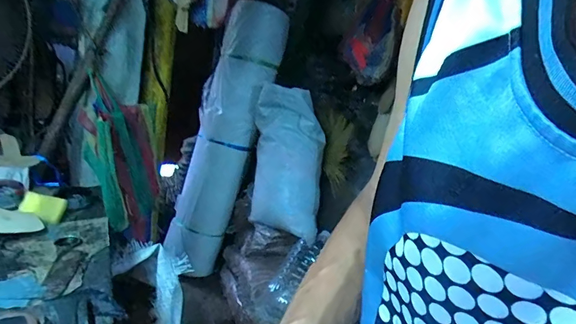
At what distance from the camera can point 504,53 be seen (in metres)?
0.174

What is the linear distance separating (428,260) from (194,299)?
5.891 feet

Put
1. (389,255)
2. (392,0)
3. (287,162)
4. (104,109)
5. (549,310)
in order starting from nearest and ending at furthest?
(549,310)
(389,255)
(104,109)
(392,0)
(287,162)

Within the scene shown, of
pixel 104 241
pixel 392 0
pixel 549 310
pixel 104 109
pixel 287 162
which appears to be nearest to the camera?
pixel 549 310

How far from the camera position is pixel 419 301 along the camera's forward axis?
0.708 ft

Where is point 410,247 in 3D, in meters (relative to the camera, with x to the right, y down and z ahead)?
(0.066, 0.046, 0.211)

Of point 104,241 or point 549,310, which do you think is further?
point 104,241

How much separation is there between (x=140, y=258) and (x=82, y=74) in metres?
0.440

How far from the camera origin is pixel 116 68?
0.918 metres

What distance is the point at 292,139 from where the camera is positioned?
1794mm

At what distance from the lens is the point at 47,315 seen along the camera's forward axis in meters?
0.515

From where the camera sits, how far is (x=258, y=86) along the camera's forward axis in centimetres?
187.6

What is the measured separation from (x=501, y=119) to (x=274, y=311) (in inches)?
57.20

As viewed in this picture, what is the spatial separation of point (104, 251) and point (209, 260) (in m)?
1.368

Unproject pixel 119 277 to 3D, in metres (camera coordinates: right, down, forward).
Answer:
(-0.385, 0.265, 0.893)

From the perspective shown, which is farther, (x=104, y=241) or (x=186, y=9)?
(x=186, y=9)

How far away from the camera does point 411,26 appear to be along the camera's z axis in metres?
1.403

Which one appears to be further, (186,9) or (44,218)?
(186,9)

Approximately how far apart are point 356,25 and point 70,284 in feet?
4.402

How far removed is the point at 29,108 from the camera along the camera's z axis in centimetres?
109.5

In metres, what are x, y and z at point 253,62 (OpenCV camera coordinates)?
(-0.166, -0.482, 1.890)

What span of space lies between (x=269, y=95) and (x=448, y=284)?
170.0 cm

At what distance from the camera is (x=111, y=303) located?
567 millimetres
